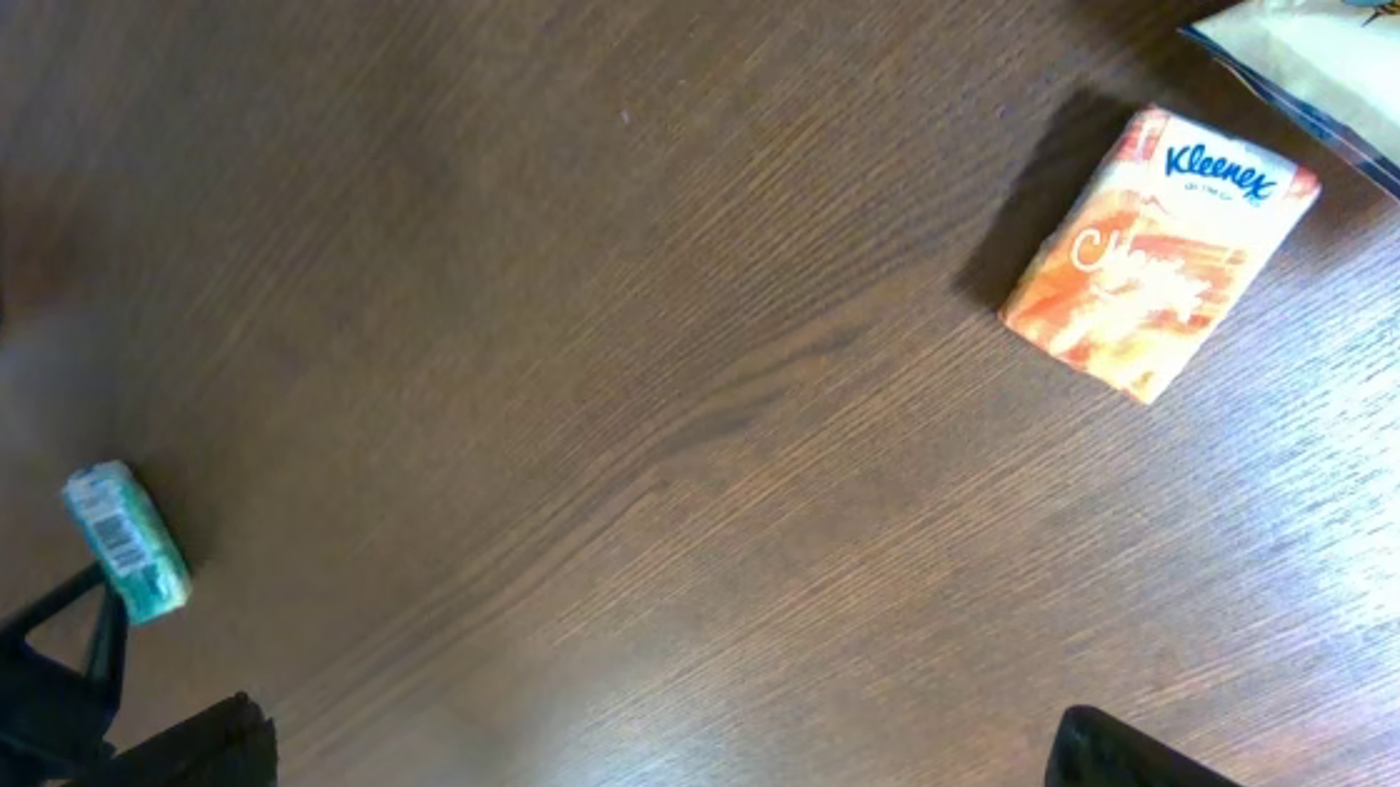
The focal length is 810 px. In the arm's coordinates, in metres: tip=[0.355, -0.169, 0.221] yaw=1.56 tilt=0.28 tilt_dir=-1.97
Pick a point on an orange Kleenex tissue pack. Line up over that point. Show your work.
Orange Kleenex tissue pack: at (1196, 201)
Spot straight below the gripper: (820, 355)
Error right in the picture ≈ 0.105 m
Error up in the picture ≈ 0.058 m
Picture right, in the arm's axes = (cos(yaw), sin(yaw)) = (cos(1.56), sin(1.56)) = (0.011, 1.000)
Picture up, in the arm's axes = (-sin(yaw), cos(yaw)) = (-1.000, 0.011)
Move = error right × picture right + error up × picture up = 0.105 × (0.011, 1.000) + 0.058 × (-1.000, 0.011) = (-0.057, 0.106) m
Goal = tip + move = (0.355, -0.169) + (-0.057, 0.106) = (0.298, -0.063) m
Distance to move = √((-0.057)² + 0.106²) = 0.120 m
Already lined up (within 0.02 m)? 0.120 ≥ 0.02, so no
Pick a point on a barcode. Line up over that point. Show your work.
Barcode: at (123, 550)
Spot straight below the gripper: (820, 355)
Error right in the picture ≈ -0.328 m
Error up in the picture ≈ -0.114 m
Picture right, in the arm's axes = (cos(yaw), sin(yaw)) = (cos(1.56), sin(1.56)) = (0.011, 1.000)
Picture up, in the arm's axes = (-sin(yaw), cos(yaw)) = (-1.000, 0.011)
Move = error right × picture right + error up × picture up = -0.328 × (0.011, 1.000) + (-0.114) × (-1.000, 0.011) = (0.110, -0.329) m
Goal = tip + move = (0.355, -0.169) + (0.110, -0.329) = (0.465, -0.498) m
Distance to move = √(0.110² + (-0.329)²) = 0.347 m
Already lined up (within 0.02 m)? 0.347 ≥ 0.02, so no
